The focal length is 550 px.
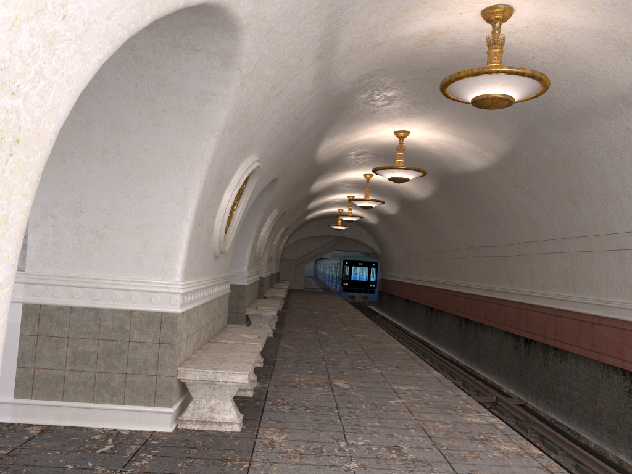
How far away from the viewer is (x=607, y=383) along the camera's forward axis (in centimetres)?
817

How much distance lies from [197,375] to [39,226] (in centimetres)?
181

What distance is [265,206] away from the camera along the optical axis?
33.6 feet

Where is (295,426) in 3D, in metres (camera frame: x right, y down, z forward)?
(-0.18, 1.69, 4.88)

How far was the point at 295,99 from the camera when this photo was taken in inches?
230

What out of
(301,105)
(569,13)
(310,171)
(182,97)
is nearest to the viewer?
(182,97)

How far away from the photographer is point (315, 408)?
18.1 ft

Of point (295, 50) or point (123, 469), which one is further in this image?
point (295, 50)

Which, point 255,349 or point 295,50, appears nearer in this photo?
point 295,50

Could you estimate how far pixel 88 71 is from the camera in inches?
78.8

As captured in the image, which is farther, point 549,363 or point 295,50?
point 549,363

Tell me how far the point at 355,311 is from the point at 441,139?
897cm

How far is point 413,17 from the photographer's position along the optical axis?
5.23 meters

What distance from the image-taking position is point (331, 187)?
16705 millimetres

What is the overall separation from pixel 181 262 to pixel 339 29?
242 centimetres

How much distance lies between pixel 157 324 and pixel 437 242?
1371cm

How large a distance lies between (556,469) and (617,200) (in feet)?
14.7

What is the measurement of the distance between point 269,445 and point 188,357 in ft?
4.08

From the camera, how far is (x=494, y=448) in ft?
15.2

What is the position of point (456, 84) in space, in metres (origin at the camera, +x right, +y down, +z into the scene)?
(1.32, -1.43, 5.14)

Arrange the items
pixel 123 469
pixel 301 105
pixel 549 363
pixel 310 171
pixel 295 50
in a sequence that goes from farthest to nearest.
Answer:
pixel 310 171, pixel 549 363, pixel 301 105, pixel 295 50, pixel 123 469

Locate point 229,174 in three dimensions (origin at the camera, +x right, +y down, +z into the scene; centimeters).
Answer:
(-87, -62, 546)

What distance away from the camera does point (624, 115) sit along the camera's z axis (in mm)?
6236
